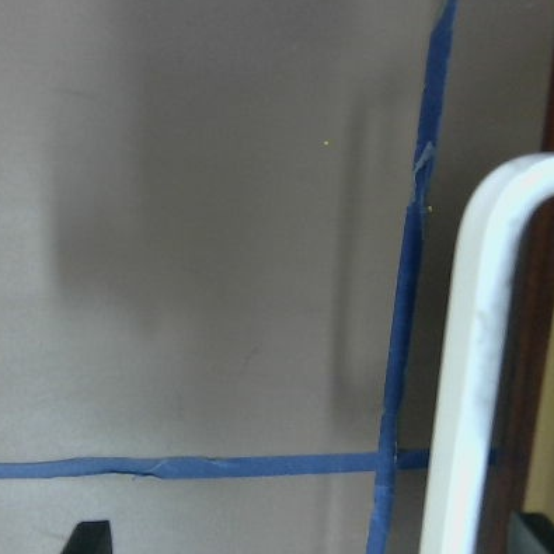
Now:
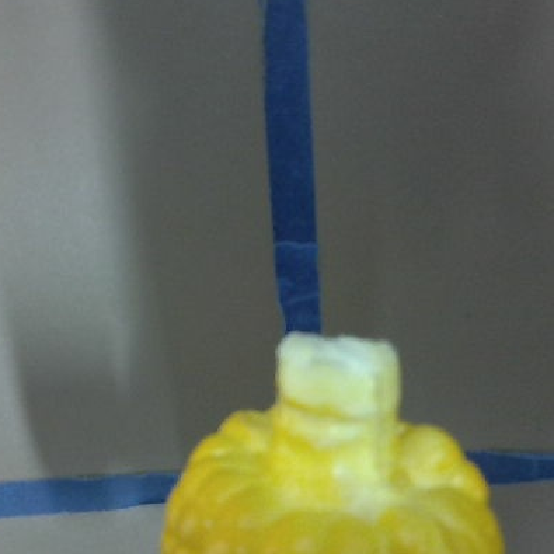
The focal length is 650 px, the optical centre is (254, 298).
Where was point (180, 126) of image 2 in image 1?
out of view
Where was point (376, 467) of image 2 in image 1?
out of view
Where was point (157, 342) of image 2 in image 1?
out of view
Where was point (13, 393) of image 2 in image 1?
out of view
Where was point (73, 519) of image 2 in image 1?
out of view
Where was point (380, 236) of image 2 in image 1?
out of view
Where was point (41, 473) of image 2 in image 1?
out of view
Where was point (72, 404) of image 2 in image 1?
out of view
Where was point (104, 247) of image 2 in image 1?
out of view
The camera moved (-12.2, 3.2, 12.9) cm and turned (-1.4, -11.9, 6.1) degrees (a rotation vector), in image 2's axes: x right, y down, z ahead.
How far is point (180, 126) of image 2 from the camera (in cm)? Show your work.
In image 1: out of view, so can't triangulate
Estimated depth ~ 14.3 cm
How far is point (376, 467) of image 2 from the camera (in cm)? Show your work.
In image 1: out of view, so can't triangulate
Estimated depth ~ 10.5 cm
